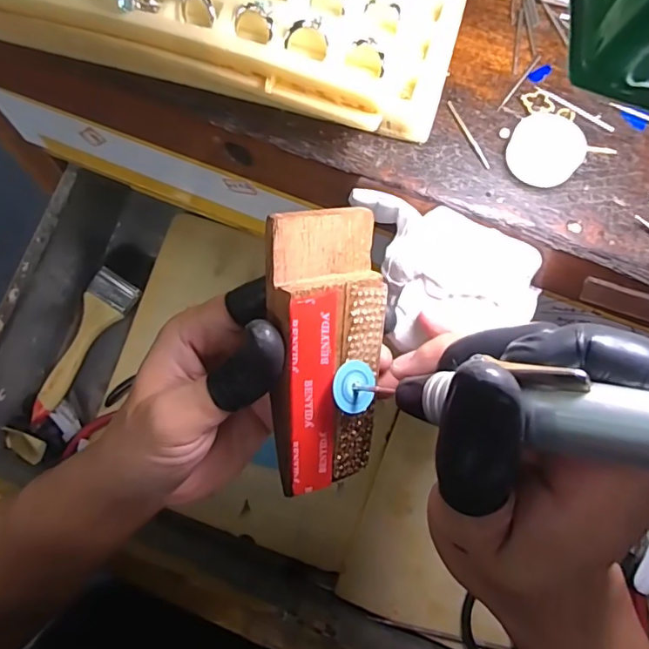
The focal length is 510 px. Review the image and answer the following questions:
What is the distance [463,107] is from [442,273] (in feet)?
0.287

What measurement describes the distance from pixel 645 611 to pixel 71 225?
57.5 cm

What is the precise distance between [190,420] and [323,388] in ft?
0.192

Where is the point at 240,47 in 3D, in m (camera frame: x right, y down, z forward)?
(-0.036, -0.120, 0.217)

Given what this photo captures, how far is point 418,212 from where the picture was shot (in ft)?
0.787

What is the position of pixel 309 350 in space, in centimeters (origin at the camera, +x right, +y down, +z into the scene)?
(-0.6, 1.1, 20.9)

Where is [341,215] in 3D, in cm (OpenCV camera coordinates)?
(0.7, -4.5, 20.8)

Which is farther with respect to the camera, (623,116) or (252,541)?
(252,541)

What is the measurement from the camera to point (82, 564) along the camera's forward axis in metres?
0.325

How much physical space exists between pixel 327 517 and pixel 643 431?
0.361 m

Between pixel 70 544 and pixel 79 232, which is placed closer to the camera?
pixel 70 544

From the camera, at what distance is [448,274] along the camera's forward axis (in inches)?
9.30

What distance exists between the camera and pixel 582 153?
22.7 centimetres

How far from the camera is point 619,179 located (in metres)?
0.237

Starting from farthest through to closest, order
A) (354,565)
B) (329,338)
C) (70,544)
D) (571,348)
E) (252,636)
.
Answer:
(354,565), (252,636), (70,544), (329,338), (571,348)

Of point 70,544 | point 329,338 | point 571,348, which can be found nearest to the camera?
point 571,348

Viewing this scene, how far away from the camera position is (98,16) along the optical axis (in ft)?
0.734

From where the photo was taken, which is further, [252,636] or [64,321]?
[64,321]

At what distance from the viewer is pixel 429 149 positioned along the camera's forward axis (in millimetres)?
243

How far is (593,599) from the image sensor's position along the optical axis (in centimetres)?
19.7

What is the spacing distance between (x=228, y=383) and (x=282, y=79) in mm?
133

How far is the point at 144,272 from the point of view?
0.491 metres

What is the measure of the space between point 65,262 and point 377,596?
401 millimetres
